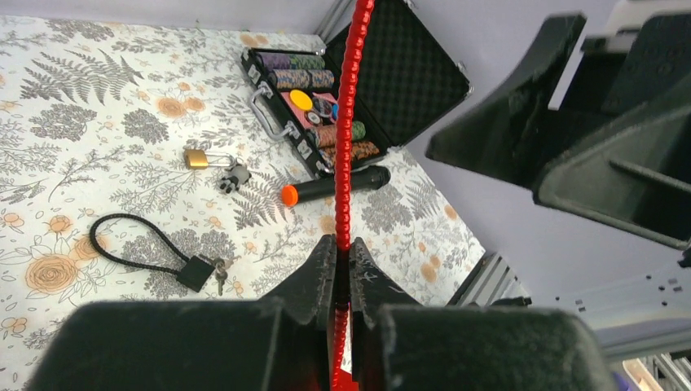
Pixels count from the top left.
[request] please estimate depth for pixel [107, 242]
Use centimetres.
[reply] about 39.0 cm
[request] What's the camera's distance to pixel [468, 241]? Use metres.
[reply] about 0.819 m
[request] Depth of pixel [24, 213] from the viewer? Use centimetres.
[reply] about 36.0 cm
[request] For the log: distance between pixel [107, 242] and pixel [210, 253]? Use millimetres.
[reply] about 113 mm
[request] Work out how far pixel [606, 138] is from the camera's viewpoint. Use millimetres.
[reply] about 125 mm
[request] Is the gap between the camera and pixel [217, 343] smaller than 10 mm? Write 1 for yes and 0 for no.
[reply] 0
